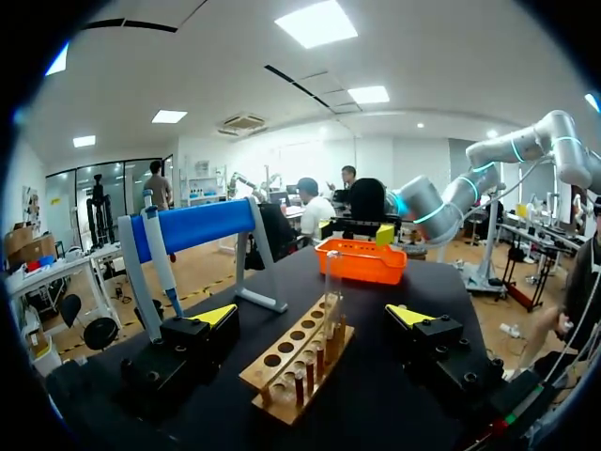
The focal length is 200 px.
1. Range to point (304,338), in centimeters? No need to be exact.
It's roughly 25 cm from the lens.
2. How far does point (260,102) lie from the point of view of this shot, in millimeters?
It's 2843 mm away.
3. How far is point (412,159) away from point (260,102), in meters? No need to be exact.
Best guess: 3.88 m.
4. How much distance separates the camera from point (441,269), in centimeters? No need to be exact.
64 cm.
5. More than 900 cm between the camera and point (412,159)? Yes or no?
No
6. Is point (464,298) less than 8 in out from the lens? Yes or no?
No
